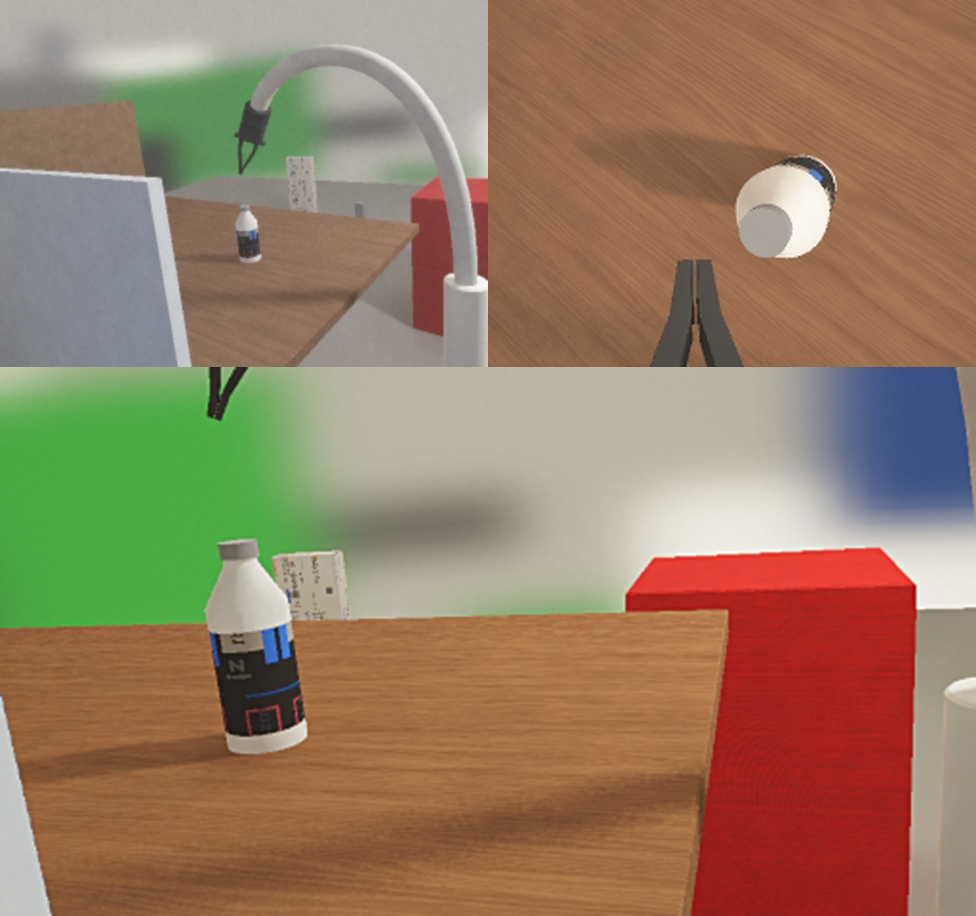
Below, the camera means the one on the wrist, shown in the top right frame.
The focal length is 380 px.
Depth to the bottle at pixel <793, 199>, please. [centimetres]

25 cm.

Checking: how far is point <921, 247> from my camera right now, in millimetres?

363 mm.

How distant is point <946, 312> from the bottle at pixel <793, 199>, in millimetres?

220 mm.

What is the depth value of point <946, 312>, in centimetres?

37 cm.

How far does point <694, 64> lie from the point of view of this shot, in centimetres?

40 cm.

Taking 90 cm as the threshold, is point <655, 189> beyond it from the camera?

No.

